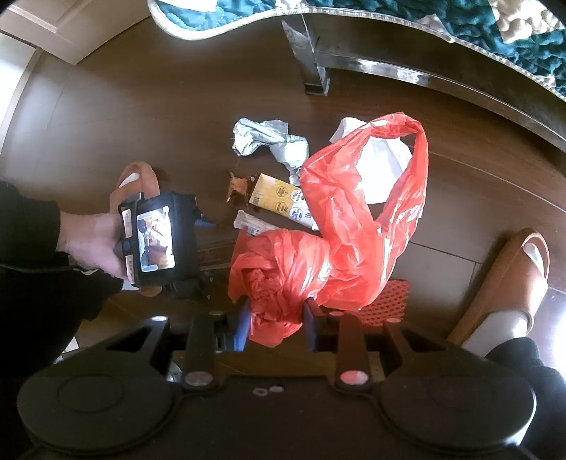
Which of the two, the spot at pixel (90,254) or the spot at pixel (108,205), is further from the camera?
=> The farther one is the spot at pixel (108,205).
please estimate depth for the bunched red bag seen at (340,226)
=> I'd estimate 14.2 cm.
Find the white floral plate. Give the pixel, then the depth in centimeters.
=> No white floral plate in view, so I can't say.
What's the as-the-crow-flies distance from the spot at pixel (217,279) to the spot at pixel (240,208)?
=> I'd say 12.4 cm.
